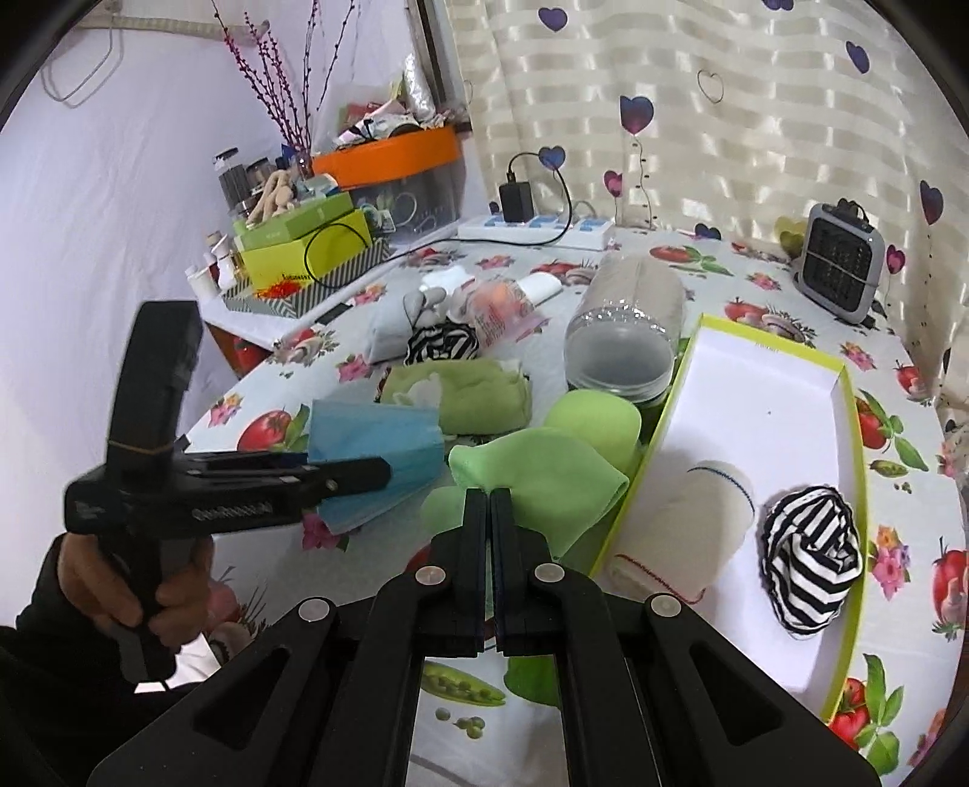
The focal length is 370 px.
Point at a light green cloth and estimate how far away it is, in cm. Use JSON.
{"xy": [563, 487], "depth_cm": 12.8}
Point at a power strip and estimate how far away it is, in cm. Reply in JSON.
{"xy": [590, 233], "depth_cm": 47.5}
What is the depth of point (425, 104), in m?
0.541
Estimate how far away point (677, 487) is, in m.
0.160
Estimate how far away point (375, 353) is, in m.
0.340
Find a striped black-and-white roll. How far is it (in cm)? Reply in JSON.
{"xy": [449, 339], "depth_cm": 33.0}
